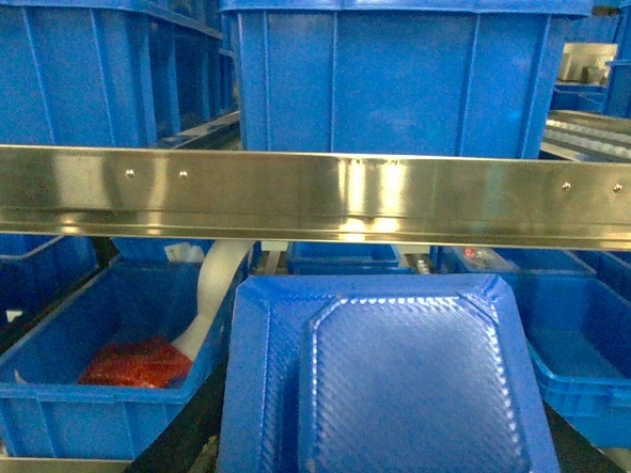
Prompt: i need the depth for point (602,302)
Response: 1066 mm.

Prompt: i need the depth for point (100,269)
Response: 1273 mm.

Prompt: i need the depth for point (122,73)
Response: 457 mm.

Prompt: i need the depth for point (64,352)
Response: 877 mm.

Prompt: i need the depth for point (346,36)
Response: 413 mm.

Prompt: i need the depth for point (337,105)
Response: 437 mm.

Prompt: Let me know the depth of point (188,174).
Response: 435 mm.

